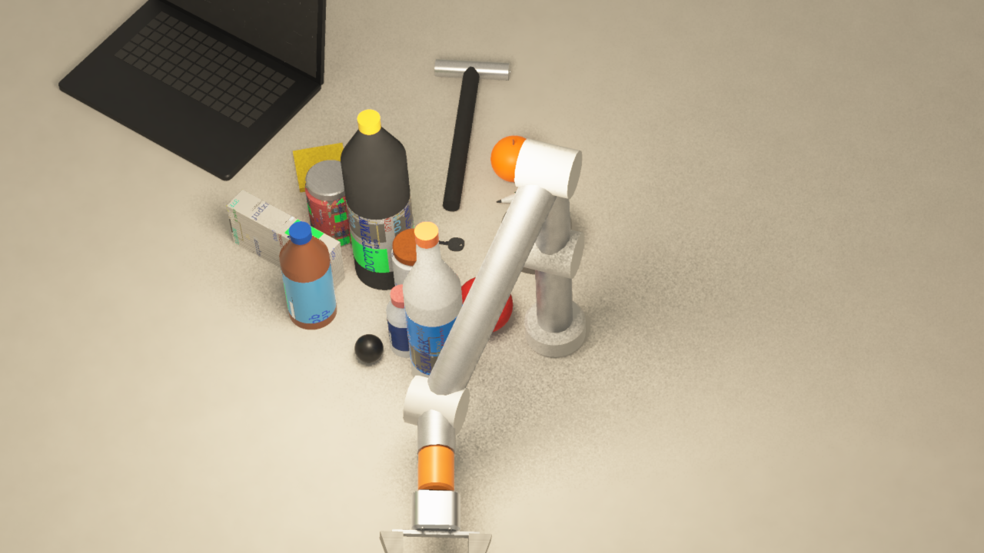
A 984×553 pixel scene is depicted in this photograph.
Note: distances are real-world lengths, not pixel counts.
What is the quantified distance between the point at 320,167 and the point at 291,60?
30.5 centimetres

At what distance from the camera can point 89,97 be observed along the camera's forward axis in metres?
3.600

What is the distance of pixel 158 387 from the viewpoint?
3.281 meters

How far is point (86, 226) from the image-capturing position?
3.462 metres

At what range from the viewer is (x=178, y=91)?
360.1 cm

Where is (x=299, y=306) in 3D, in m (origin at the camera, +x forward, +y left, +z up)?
(3.293, 0.262, -0.041)

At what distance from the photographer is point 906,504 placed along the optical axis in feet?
10.229

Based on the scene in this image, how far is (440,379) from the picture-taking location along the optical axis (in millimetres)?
3079

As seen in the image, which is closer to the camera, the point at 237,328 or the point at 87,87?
the point at 237,328

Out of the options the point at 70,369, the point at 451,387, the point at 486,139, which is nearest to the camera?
the point at 451,387

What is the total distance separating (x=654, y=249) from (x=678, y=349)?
177 millimetres

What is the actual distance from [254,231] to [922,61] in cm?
102.9

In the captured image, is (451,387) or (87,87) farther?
(87,87)

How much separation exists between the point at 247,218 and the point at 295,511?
44.8 centimetres

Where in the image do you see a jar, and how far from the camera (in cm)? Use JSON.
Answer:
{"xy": [327, 200], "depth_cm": 333.7}

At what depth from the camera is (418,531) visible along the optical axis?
300.6 centimetres

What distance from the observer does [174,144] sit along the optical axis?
3.535 metres

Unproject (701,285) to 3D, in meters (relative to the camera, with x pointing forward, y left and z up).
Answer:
(3.351, -0.291, -0.012)
